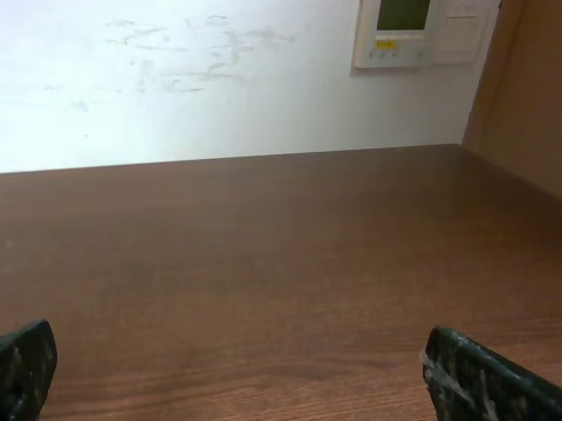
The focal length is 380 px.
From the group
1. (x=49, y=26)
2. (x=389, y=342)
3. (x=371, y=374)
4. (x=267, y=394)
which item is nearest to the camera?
(x=267, y=394)

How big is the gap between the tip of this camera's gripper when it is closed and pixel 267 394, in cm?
19.8

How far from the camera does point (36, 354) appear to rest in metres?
0.08

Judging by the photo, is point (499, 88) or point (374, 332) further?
point (499, 88)

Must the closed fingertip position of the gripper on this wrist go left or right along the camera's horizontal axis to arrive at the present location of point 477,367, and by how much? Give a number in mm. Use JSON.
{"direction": "right", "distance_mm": 49}

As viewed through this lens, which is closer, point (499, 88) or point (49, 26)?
point (49, 26)

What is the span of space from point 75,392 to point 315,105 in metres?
0.52

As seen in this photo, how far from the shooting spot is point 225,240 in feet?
1.39

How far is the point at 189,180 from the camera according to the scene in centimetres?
54.7

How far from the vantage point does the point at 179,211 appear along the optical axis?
0.47m

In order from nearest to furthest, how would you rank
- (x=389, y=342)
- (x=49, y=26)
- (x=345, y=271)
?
1. (x=389, y=342)
2. (x=345, y=271)
3. (x=49, y=26)

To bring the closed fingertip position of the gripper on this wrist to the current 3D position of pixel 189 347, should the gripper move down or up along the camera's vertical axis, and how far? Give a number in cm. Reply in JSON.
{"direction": "down", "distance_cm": 7.5}

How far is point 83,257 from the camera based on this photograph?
379 mm

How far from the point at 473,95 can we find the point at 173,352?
2.189ft

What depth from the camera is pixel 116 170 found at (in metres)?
0.56

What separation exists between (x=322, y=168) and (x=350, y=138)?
10.5cm

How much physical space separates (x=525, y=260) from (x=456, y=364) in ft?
1.34

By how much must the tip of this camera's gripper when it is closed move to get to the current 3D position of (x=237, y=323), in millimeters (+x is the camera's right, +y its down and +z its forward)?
(-28, 62, 227)

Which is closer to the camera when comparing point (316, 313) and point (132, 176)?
point (316, 313)

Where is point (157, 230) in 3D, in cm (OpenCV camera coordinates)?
(-14.4, 2.4, 43.1)

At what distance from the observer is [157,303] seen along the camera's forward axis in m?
0.33

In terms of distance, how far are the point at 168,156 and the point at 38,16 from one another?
252mm

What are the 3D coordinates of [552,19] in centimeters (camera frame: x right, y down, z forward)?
(38.1, -27.1, 57.4)

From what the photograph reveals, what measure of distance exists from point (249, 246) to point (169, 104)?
0.28m

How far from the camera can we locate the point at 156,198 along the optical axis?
497 mm

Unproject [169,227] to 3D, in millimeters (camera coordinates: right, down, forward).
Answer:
(-133, 20, 440)

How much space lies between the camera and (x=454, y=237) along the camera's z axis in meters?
0.46
